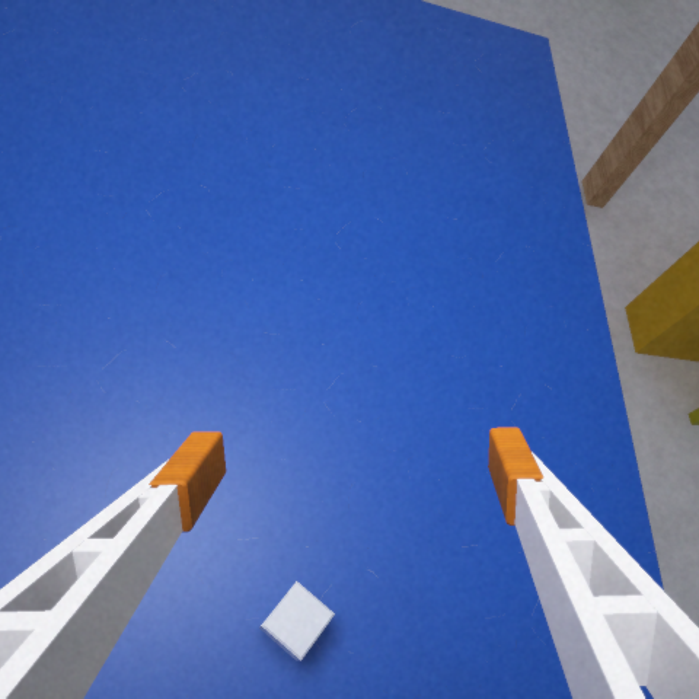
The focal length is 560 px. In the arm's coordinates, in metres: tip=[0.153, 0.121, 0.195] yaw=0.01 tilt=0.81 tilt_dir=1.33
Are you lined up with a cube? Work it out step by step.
Cube: pixel (297, 621)
Where the gripper would land if lowered straight down: (278, 580)
Gap right in the image ≈ 0.012 m
Gap up in the image ≈ -0.025 m
Image right, in the arm's axes = (cos(yaw), sin(yaw)) = (cos(0.01), sin(0.01)) = (1.000, 0.010)
Image up, in the arm's axes = (-sin(yaw), cos(yaw)) = (-0.010, 1.000)
Move = gap right × image right + gap up × image up = 0.012 × (1.000, 0.010) + (-0.025) × (-0.010, 1.000) = (0.012, -0.025) m
Target = tip + move = (0.153, 0.121) + (0.012, -0.025) = (0.165, 0.096) m
Length of the move = √(0.012² + (-0.025)²) = 0.028 m
Lined up (within 0.02 m)? 0.028 ≥ 0.02, so no
